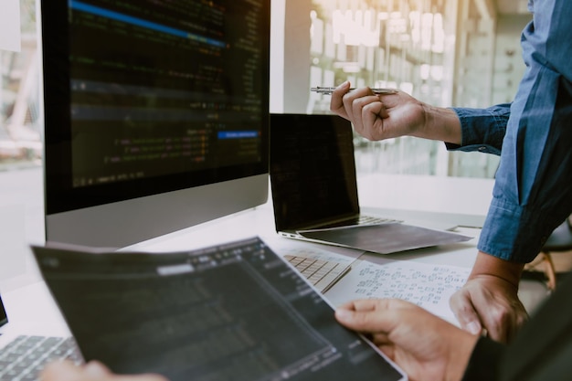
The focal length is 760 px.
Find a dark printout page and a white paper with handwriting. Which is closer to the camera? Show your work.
Dark printout page: pixel (386, 238), depth ≈ 127.5 cm
White paper with handwriting: pixel (402, 283), depth ≈ 106.7 cm
Depths: 106.7 < 127.5
Closer to the camera: white paper with handwriting
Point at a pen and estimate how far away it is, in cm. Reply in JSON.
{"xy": [332, 89], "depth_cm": 127.7}
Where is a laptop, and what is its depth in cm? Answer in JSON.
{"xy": [330, 190], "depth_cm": 141.8}
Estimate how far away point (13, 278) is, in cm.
102.9
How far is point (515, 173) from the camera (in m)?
1.071
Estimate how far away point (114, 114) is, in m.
0.891
